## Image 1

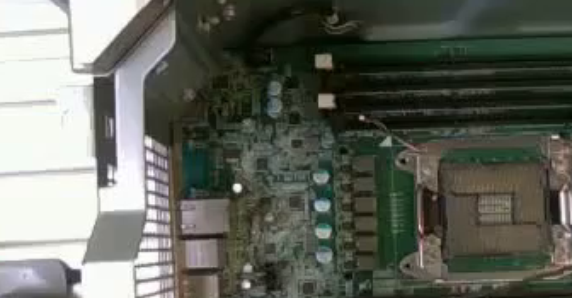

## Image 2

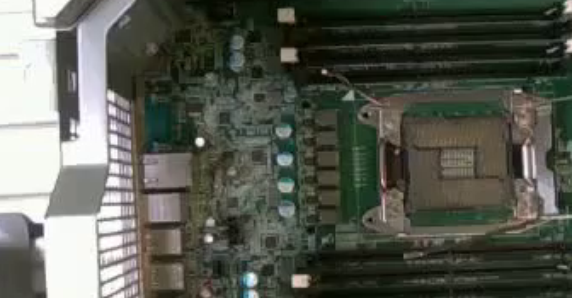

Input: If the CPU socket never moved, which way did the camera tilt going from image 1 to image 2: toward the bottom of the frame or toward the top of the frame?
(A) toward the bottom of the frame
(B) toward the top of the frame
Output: A
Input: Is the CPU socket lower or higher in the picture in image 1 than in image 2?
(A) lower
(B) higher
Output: A
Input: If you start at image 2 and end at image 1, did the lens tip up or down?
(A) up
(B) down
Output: A
